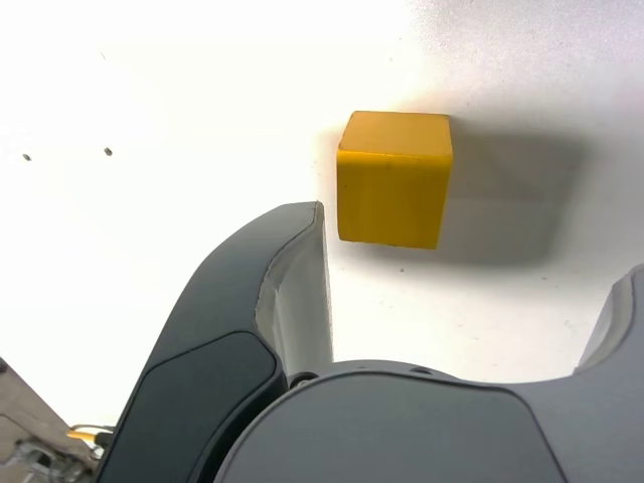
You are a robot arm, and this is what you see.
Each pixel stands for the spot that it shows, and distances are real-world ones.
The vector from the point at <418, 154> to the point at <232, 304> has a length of 8.8 cm.
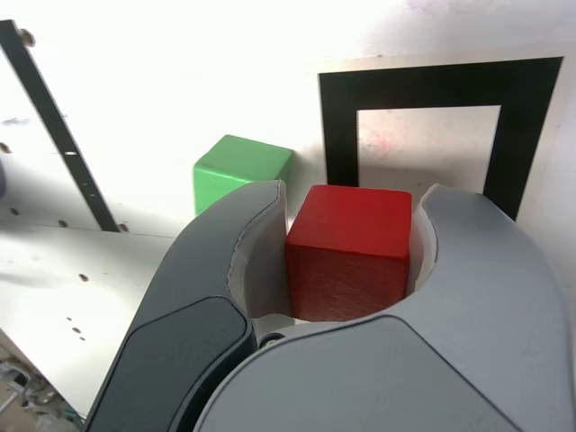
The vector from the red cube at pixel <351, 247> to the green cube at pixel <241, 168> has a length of 8.2 cm.
